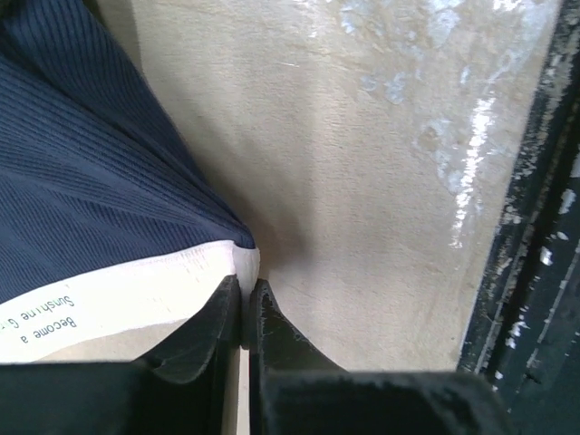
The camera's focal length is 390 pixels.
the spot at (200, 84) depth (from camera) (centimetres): 13.0
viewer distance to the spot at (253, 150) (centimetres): 13.8
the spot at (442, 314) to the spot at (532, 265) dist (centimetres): 3.7
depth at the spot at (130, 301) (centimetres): 17.9
